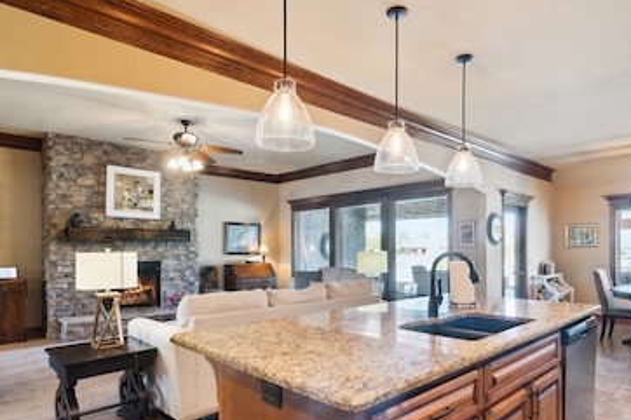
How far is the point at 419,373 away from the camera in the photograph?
4.10ft

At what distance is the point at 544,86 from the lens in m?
3.89

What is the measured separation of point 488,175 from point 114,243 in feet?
19.2

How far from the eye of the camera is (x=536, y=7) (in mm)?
2679

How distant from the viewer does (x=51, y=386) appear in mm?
4119

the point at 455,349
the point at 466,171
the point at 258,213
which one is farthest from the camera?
the point at 258,213

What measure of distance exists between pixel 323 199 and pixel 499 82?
15.6ft

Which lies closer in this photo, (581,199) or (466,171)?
(466,171)

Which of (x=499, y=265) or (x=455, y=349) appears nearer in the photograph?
(x=455, y=349)

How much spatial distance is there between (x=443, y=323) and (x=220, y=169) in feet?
22.3

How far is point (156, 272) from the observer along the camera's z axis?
24.0ft

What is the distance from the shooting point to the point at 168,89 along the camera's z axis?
9.59 ft

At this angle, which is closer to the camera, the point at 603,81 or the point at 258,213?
the point at 603,81

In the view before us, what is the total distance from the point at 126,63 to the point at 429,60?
218 centimetres

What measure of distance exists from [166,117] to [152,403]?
3465 mm

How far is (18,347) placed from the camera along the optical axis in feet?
18.9

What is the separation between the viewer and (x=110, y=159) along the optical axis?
6.95 meters

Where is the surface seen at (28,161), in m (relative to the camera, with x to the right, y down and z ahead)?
(-4.23, -0.67, 6.81)

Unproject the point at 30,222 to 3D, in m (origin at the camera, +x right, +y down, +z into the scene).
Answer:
(-4.23, 0.24, 6.72)

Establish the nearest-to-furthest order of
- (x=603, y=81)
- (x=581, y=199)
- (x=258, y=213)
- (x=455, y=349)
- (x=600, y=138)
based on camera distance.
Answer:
(x=455, y=349) < (x=603, y=81) < (x=600, y=138) < (x=581, y=199) < (x=258, y=213)

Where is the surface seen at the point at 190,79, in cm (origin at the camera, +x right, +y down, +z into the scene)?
(-82, -86, 305)

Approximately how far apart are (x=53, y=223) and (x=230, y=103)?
15.1 feet

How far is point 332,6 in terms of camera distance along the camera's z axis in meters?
2.74
